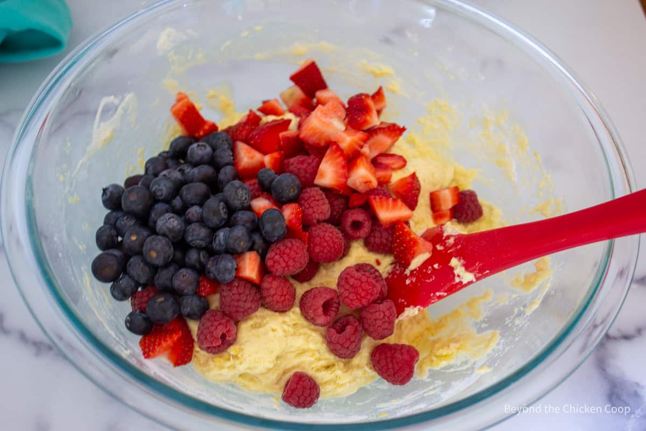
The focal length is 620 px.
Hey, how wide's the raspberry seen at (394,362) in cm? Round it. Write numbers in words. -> two centimetres
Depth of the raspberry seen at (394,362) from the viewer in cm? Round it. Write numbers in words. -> twenty-seven centimetres
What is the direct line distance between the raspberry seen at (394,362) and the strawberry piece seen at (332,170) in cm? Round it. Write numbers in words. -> nine centimetres
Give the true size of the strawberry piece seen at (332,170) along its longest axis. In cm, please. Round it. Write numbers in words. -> two centimetres
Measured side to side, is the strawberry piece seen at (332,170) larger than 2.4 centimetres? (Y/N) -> N
